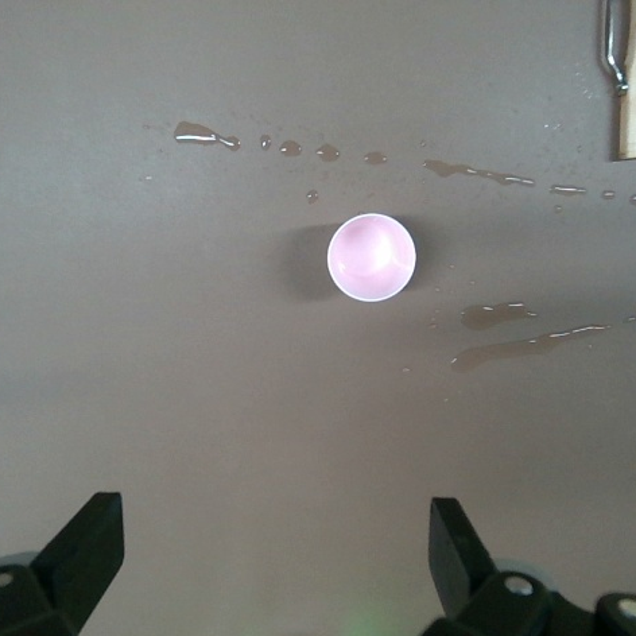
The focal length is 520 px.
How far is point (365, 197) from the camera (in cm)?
52.3
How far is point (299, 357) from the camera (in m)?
0.566
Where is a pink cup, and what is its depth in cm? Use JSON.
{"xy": [369, 252], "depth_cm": 51.4}
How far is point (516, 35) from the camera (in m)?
0.483
